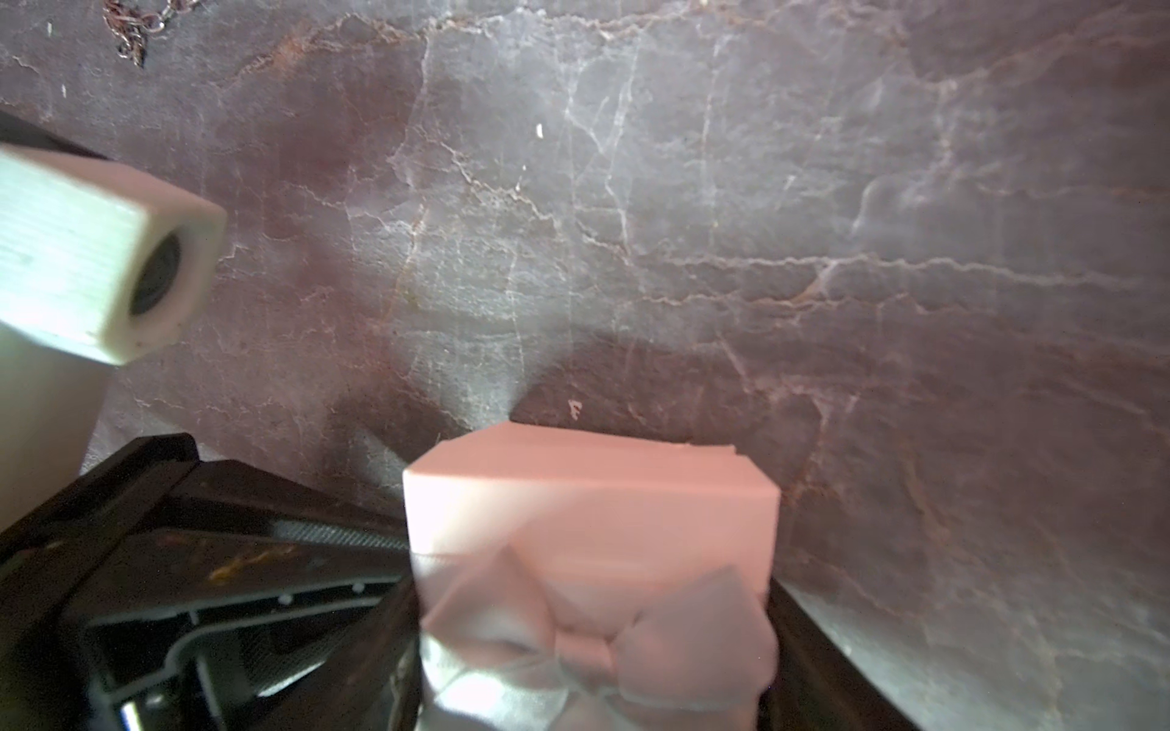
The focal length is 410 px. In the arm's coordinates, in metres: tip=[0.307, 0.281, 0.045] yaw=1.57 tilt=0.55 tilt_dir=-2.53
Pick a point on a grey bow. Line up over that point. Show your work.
Grey bow: at (588, 633)
Going straight down, the gripper lands at: (580, 591)
Error right in the image ≈ 0.008 m
Error up in the image ≈ 0.003 m
Image right, in the arm's axes = (cos(yaw), sin(yaw)) = (cos(1.57), sin(1.57)) = (0.001, 1.000)
Image up, in the arm's axes = (-sin(yaw), cos(yaw)) = (-1.000, 0.001)
Move = error right × image right + error up × image up = 0.008 × (0.001, 1.000) + 0.003 × (-1.000, 0.001) = (-0.003, 0.008) m
Target = tip + move = (0.307, 0.281) + (-0.003, 0.008) = (0.304, 0.289) m
Length of the move = √((-0.003)² + 0.008²) = 0.009 m
Already lined up (within 0.02 m)? 0.009 < 0.02, so yes
